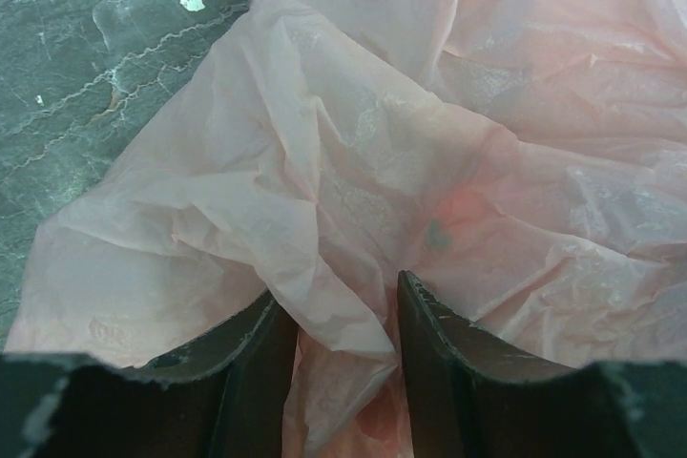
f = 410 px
How far does the arm still need to advance before the fingertips are even with the plastic bag near [324, 172]? Answer in centimeters. Just the number. Answer: 1.5
How much lateral travel brings the tool tip in line with the plastic bag near [324, 172]? Answer in centimeters. Answer: left: 0.7
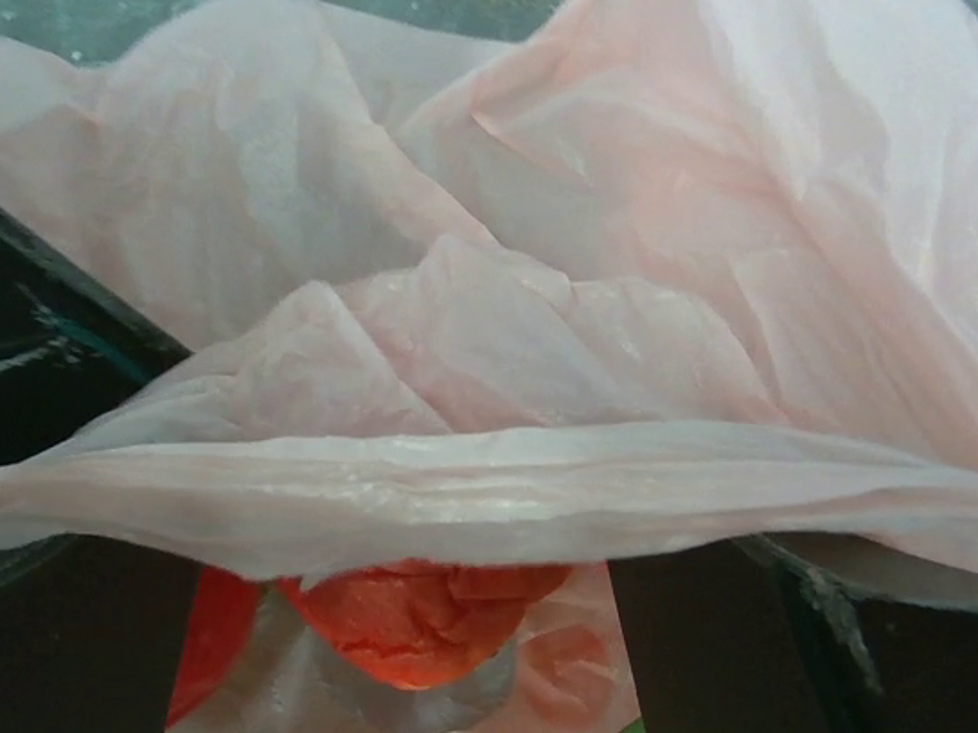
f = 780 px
How much lateral travel brings the tool tip in line with the glossy red fruit near [425, 617]? Answer in centimeters. Answer: right: 0.4
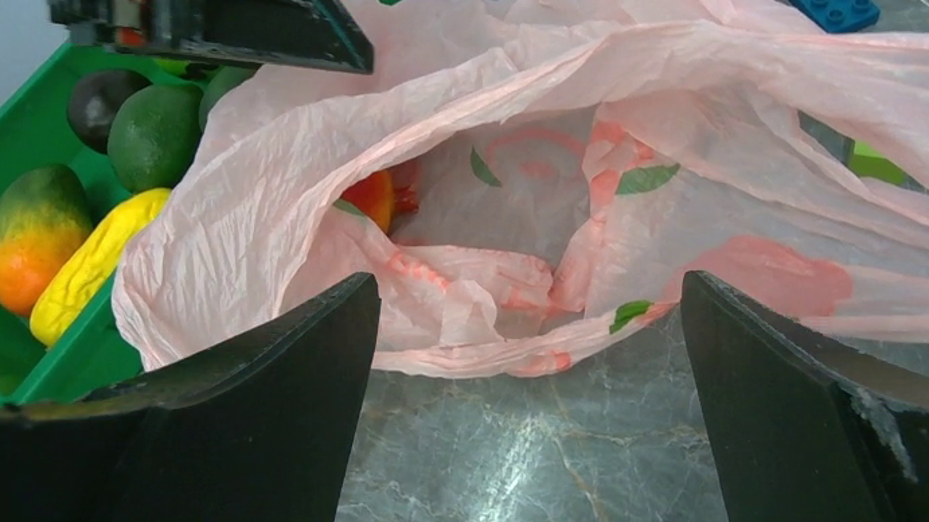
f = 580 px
How much lateral travel brings the tool tip in line with the small red-orange fruit near [371, 199]? Answer in centimeters. Answer: left: 8.8
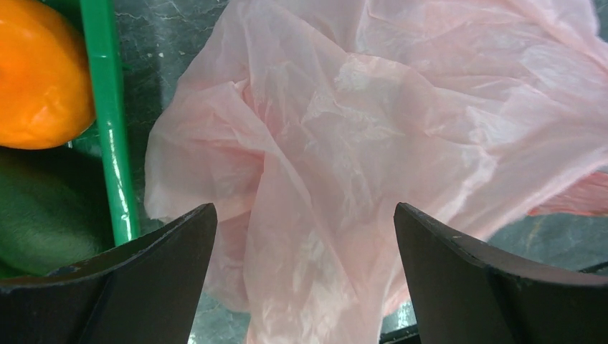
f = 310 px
How much lateral travel brings the tool tip in line with the orange ball near [36, 72]? Answer in centimeters. Answer: left: 12.9
